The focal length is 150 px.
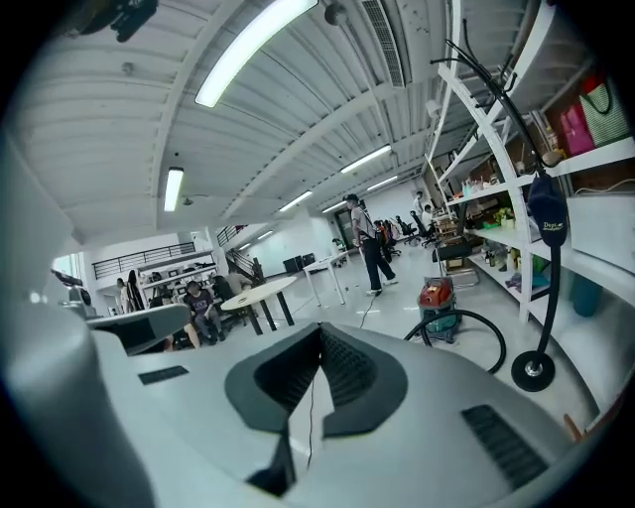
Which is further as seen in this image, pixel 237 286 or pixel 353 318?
pixel 237 286

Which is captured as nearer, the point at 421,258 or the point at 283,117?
the point at 283,117

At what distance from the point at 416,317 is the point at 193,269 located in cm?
447.3

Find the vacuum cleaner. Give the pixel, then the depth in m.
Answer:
(439, 298), 0.911 m

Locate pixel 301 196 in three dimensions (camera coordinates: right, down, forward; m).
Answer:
(-0.460, -1.416, 3.986)

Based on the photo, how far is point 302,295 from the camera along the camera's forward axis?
12.394ft

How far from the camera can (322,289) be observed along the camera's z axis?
3.768 meters

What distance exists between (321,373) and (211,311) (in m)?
2.438

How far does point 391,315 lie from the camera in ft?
5.211

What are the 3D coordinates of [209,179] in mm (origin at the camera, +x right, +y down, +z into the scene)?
(-2106, -1350, 2394)

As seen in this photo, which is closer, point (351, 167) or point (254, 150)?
point (254, 150)

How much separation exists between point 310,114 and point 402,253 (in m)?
4.424

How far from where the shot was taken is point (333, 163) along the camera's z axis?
11.639 feet

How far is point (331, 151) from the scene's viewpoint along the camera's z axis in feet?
9.815

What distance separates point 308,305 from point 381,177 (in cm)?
513.4

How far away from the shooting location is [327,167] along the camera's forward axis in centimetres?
367.2

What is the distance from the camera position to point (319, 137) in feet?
7.080

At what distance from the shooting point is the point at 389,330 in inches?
52.16
